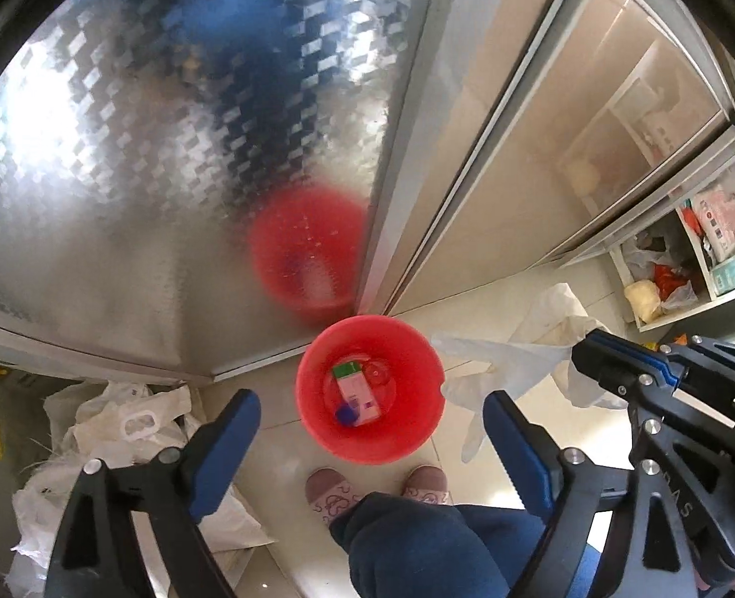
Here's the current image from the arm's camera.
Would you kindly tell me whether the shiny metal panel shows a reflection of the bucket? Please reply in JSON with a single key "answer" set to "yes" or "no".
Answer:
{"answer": "yes"}
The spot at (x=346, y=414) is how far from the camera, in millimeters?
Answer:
approximately 487 mm
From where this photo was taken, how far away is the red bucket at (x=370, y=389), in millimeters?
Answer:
approximately 508 mm
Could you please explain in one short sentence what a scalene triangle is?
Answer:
A scalene triangle is a triangle whose three sides all have different lengths.
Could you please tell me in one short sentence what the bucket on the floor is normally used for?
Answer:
A bucket is normally used for holding and carrying water or other things.
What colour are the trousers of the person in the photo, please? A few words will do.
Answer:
Dark blue
